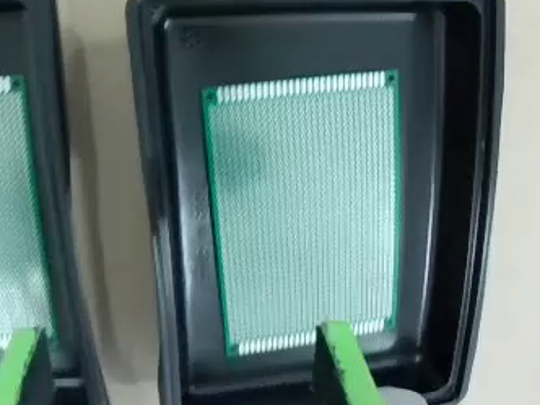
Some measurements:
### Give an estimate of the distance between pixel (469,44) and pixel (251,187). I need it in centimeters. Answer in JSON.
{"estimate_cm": 10.3}

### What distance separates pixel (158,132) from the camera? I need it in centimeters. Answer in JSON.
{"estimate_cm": 19.2}

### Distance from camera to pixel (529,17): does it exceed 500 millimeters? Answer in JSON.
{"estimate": false}

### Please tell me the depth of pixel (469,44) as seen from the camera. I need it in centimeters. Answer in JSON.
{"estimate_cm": 21.2}

